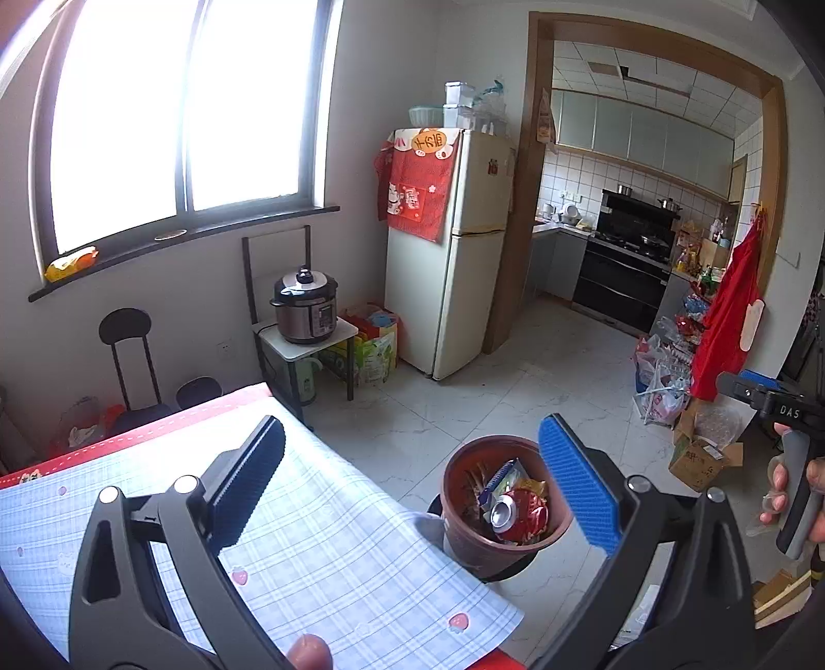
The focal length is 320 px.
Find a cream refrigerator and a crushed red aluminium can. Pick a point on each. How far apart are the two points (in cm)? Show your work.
Cream refrigerator: at (439, 284), depth ≈ 157.2 cm
Crushed red aluminium can: at (520, 515), depth ≈ 44.8 cm
Offset across the image ≈ 54.2 cm
Depth offset = 157.2 − 44.8 = 112.4 cm
Distance = √(offset across the image² + depth offset²) = √(54.2² + 112.4²) = 124.8 cm
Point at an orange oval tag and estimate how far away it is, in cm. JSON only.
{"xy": [428, 140], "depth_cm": 132.0}
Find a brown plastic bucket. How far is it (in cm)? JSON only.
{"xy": [479, 554], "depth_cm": 43.1}
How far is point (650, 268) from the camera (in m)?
2.294
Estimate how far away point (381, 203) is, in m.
1.652
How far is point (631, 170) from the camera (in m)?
2.445
